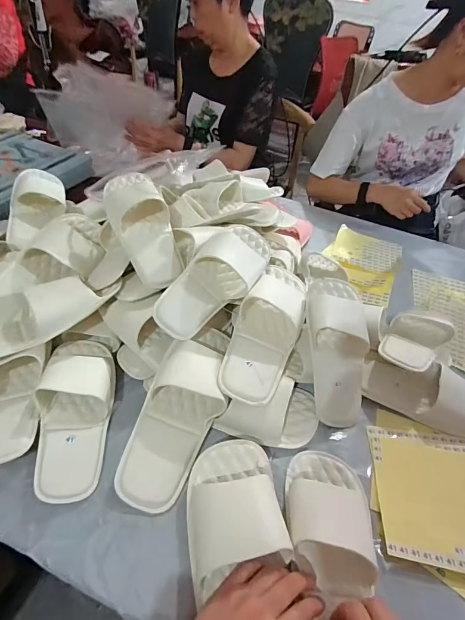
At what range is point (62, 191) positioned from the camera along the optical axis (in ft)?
2.603

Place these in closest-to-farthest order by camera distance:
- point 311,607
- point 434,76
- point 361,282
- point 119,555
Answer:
point 311,607
point 119,555
point 361,282
point 434,76

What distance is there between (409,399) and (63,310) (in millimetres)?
564

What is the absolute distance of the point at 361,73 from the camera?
118.0 cm

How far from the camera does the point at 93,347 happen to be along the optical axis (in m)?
0.569

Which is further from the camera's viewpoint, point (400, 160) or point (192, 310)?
point (400, 160)

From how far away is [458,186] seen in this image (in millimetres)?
1298

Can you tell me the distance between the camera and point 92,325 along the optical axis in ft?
1.830

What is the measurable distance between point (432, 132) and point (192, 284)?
0.825m

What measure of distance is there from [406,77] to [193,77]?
66.8 cm

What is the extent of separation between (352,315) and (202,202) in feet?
1.242

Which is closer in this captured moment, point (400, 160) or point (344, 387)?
point (344, 387)

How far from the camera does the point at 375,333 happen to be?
601 mm

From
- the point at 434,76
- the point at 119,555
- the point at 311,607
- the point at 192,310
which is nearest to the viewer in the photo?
the point at 311,607

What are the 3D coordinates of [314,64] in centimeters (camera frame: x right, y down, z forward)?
(53.0, -158.9, 224.0)

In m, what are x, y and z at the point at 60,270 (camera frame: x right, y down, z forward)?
(-0.307, -0.071, 0.619)

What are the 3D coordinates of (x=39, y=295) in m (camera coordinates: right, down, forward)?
(-0.285, -0.021, 0.510)

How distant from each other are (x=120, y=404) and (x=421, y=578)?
1.458ft

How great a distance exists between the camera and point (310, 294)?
1.941ft

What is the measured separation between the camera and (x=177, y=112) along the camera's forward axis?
126.4 cm

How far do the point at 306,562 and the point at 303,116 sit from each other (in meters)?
1.415

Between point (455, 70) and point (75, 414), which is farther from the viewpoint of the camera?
point (455, 70)

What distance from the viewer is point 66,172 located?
86.5 cm
